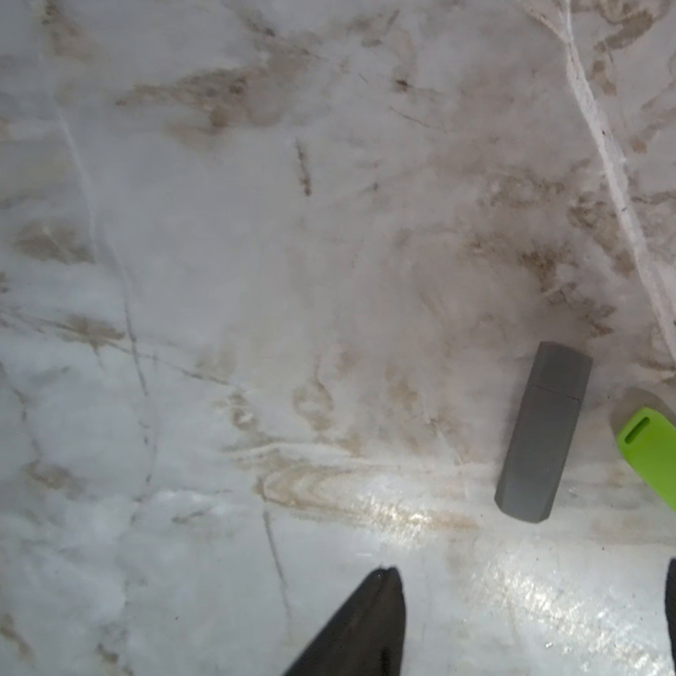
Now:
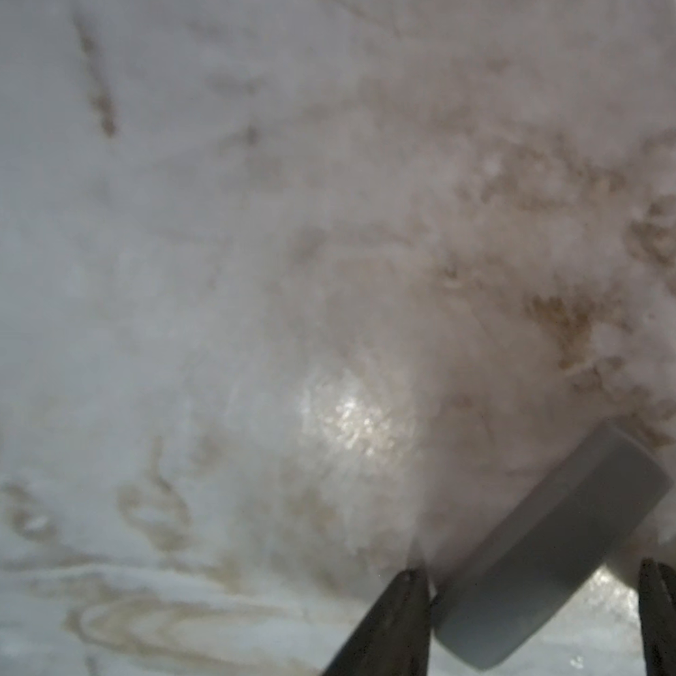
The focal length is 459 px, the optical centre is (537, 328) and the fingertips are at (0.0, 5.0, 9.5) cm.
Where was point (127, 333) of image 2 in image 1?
[306, 296]
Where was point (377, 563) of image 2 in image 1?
[442, 428]
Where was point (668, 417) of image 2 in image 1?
[607, 315]
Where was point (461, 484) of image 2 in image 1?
[490, 370]
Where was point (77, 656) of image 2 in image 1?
[259, 512]
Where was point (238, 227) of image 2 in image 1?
[367, 232]
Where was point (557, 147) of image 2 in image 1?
[527, 174]
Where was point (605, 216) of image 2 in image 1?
[556, 206]
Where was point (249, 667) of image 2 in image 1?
[363, 512]
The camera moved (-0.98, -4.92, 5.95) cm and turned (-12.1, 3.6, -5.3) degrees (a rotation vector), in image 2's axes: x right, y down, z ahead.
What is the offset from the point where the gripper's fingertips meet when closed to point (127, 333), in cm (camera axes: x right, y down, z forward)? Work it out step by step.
Same point in image 1: (306, 296)
Lens distortion: small
Without the rotation = (306, 296) rotated by (12.1, -3.6, 5.3) degrees = (266, 168)
Disparity in y = 168 − 333 = -165 px
Pixels from centre = 168 − 328 = -160 px
Depth = (focal length × move down − pixels from centre × move ahead) / disparity = (459 × (-4.92) − (-160) × 5.95) / (-165) = (-2258.28 − (-952)) / (-165) = -1306.28 / (-165) = 7.9 cm
Right of the camera = (x − centre x) × depth / focal length = (127 − 537) × 7.9 / 459 = -7.1 cm
Down from the camera = (y − centre y) × depth / focal length = (333 − 328) × 7.9 / 459 = 0.1 cm
Offset = (right, down, depth) − fingertips = (-7.1, 0.1, 7.9) − (0.0, 5.0, 9.5) = (-7.1, -4.9, -1.6) cm
Between the fingers? no
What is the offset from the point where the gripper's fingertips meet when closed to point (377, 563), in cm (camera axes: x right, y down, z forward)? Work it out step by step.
Same point in image 1: (442, 428)
Lens distortion: small
Without the rotation = (442, 428) rotated by (12.1, -3.6, 5.3) degrees = (409, 320)
Disparity in y = 320 − 563 = -243 px
Pixels from centre = 320 − 328 = -8 px
Depth = (focal length × move down − pixels from centre × move ahead) / disparity = (459 × (-4.92) − (-8) × 5.95) / (-243) = (-2258.28 − (-47.6)) / (-243) = -2210.68 / (-243) = 9.1 cm
Right of the camera ≈ -3.2 cm
Down from the camera ≈ 4.4 cm
Offset = (right, down, depth) − fingertips = (-3.2, 4.4, 9.1) − (0.0, 5.0, 9.5) = (-3.2, -0.6, -0.4) cm
Between the fingers? maybe
